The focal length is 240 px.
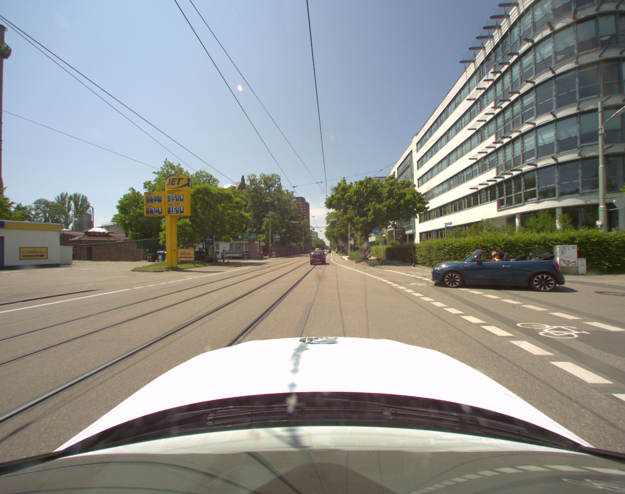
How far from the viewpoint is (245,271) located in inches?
746

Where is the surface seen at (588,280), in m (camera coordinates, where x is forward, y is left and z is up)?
(9.68, -11.32, -1.34)

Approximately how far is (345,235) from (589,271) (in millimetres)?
48276

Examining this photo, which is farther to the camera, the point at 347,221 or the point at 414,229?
the point at 414,229

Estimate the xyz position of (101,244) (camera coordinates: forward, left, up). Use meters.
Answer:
(49.27, 42.93, 0.52)

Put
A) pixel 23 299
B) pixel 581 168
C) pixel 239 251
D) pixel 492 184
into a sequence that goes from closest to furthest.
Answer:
1. pixel 23 299
2. pixel 581 168
3. pixel 492 184
4. pixel 239 251

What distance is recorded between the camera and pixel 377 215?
20306 mm

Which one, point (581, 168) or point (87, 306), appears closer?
point (87, 306)

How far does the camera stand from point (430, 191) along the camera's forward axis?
3673 cm

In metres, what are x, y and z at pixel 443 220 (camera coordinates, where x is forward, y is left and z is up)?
(32.54, -17.96, 3.63)

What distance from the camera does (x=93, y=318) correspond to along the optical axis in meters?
5.89

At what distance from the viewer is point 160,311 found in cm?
639

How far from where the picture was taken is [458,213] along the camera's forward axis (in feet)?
94.1

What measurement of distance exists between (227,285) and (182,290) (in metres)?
1.82

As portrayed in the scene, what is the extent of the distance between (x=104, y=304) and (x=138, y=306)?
4.75 ft

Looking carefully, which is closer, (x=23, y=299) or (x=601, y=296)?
(x=601, y=296)

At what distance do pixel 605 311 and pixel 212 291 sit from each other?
1116 cm

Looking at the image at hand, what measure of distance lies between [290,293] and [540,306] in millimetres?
6974

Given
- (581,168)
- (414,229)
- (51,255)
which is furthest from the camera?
(414,229)

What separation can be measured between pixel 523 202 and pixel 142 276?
1316 inches

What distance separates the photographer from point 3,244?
22.8 metres

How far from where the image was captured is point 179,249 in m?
23.7

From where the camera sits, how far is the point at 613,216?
15761 mm
